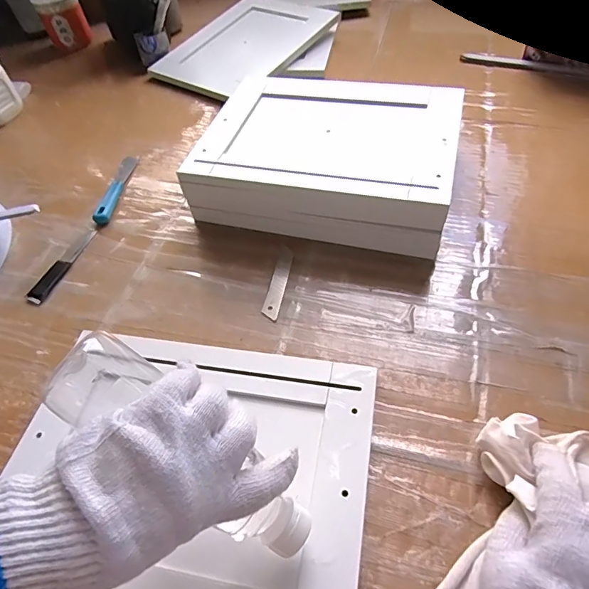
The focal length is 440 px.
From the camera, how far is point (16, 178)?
64.8cm

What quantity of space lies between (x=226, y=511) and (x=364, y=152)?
385 millimetres

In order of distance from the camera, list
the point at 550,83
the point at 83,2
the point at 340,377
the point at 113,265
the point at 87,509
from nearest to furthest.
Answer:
the point at 87,509 → the point at 340,377 → the point at 113,265 → the point at 550,83 → the point at 83,2

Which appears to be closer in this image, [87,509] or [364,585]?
[87,509]

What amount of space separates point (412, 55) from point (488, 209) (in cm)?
39.9

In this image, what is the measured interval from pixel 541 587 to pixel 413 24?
91.6cm

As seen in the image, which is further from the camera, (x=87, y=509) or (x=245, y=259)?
(x=245, y=259)

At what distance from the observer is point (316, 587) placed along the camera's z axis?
0.294 m

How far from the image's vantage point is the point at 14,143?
0.723 meters

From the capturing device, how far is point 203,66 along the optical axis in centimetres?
79.8

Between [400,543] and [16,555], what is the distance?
241mm

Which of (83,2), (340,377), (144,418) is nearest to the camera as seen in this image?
(144,418)

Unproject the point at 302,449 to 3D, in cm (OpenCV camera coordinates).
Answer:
(0.6, 12.3, 35.0)

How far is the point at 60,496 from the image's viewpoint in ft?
0.683

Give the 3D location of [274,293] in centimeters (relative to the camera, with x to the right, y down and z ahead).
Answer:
(-2.1, -0.1, 46.6)

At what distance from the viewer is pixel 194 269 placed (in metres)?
0.505

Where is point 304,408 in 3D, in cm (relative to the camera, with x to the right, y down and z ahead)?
(0.9, 9.6, 37.1)

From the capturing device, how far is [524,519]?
284 millimetres

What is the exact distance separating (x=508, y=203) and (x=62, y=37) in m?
0.909

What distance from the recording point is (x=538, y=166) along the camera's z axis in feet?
1.863

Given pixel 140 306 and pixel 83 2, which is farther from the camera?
pixel 83 2

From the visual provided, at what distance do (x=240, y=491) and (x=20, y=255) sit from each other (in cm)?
44.8

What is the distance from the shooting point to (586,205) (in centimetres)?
51.6
